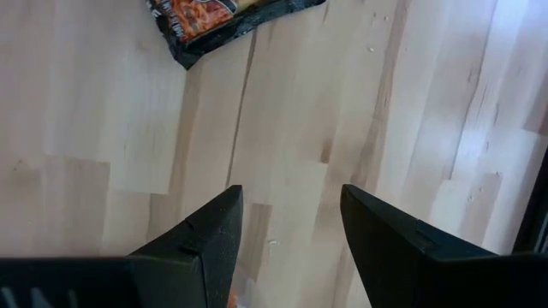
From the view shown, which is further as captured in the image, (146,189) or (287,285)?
(287,285)

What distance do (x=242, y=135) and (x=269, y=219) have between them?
0.078 meters

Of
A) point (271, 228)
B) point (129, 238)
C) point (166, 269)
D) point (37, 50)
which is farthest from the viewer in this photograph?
point (271, 228)

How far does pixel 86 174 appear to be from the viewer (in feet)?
0.657

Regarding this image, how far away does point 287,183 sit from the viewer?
0.243 metres

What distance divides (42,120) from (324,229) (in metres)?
0.239

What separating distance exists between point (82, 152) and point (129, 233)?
0.071 metres

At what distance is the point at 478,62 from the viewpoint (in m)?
0.272

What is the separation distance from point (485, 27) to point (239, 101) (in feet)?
0.822

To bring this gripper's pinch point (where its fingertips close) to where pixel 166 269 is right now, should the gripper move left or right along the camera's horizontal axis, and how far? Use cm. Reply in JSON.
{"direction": "left", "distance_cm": 2.8}

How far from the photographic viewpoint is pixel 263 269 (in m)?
0.252

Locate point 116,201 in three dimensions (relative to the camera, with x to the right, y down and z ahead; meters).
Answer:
(-0.117, 0.036, 0.209)

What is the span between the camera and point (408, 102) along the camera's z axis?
259 mm

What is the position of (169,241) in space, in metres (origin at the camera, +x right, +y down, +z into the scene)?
(-0.024, 0.021, 0.064)

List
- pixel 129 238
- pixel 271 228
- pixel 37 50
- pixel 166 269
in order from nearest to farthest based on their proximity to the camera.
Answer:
pixel 166 269
pixel 37 50
pixel 129 238
pixel 271 228

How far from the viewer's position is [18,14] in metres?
0.174

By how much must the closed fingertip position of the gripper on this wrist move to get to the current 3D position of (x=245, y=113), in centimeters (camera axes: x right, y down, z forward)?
(-3.2, -5.1, 11.3)

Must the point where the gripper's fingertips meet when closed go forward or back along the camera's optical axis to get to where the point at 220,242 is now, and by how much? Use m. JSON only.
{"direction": "back", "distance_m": 0.035}

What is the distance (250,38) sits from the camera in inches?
8.38

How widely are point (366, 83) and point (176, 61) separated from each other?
0.519ft

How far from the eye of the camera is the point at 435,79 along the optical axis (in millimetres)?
263

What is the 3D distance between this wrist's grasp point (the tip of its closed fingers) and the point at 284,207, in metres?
0.140

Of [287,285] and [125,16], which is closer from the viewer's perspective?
[125,16]

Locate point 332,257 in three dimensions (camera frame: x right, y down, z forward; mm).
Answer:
(59, 101, 269)

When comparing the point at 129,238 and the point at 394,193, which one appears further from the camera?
the point at 394,193

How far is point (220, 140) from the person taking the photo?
221mm
